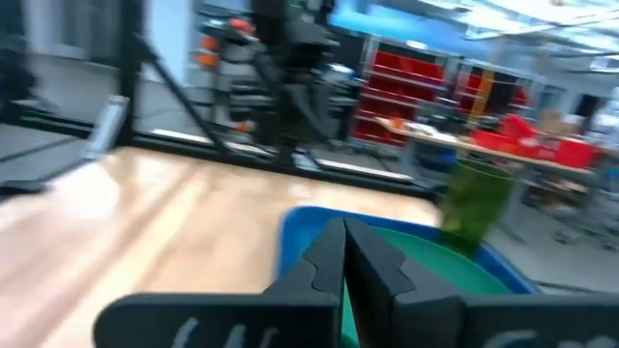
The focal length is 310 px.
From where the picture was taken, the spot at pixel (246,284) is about thirty-four centimetres away.
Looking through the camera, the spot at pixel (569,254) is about two hundred sixty-one centimetres away.
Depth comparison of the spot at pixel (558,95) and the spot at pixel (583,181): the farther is the spot at pixel (558,95).
